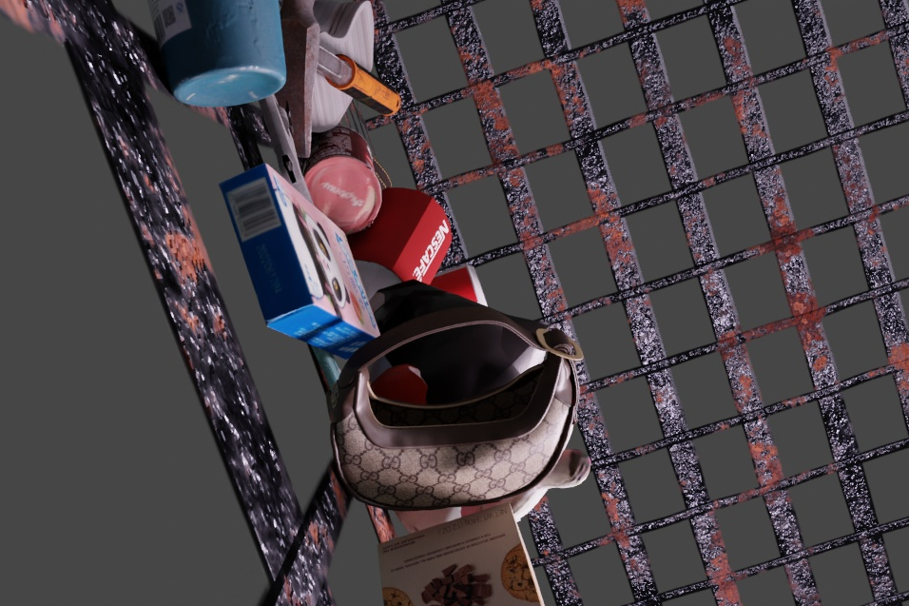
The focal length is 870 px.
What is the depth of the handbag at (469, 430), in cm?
55.2
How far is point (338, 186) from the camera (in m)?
0.770
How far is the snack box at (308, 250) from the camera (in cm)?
54.0
